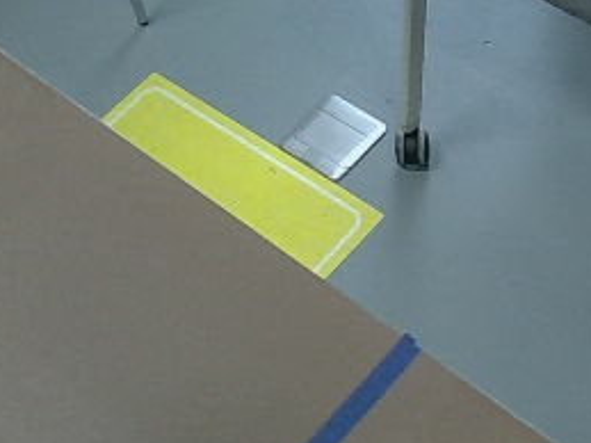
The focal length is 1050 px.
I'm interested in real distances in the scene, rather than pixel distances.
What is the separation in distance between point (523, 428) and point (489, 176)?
113.0 cm

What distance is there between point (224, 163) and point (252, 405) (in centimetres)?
119.2

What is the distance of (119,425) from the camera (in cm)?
41.8

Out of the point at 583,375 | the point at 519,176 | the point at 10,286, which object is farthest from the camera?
the point at 519,176

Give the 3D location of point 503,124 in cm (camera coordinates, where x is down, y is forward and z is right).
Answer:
(-14.2, 153.3, 30.1)

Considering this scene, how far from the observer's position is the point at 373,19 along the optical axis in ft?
5.540

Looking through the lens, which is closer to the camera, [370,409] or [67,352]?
[370,409]

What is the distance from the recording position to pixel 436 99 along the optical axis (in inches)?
62.27

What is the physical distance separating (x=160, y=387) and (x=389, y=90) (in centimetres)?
122.6

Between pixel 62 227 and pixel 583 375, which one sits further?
pixel 583 375

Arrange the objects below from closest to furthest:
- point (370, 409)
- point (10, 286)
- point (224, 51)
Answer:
1. point (370, 409)
2. point (10, 286)
3. point (224, 51)

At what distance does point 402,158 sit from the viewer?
151.2 centimetres

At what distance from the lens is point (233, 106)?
5.397ft

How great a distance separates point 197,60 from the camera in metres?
1.712

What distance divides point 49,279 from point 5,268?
21 millimetres

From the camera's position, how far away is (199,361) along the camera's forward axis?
0.427 meters

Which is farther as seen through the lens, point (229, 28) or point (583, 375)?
point (229, 28)

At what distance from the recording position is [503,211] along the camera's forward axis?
1.448m

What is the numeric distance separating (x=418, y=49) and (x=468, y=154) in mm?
200

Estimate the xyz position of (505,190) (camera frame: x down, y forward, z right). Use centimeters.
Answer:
(-4.5, 146.7, 29.2)

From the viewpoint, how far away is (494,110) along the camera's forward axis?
1.550m

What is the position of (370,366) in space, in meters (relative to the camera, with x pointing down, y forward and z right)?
(0.056, 0.409, 0.029)

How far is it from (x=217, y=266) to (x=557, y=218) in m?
1.050
